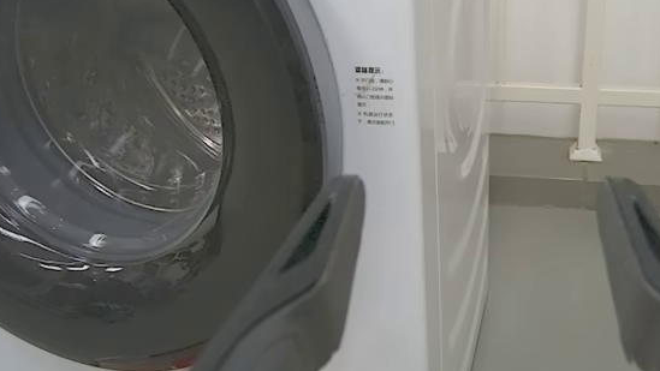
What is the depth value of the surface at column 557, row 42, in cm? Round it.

About 127 cm

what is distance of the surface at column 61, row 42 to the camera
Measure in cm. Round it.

About 57 cm

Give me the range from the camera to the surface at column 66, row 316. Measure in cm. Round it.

About 60 cm

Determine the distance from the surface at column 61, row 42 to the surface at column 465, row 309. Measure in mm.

About 497 mm

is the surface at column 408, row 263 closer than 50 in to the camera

Yep

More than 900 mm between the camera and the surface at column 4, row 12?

Nope

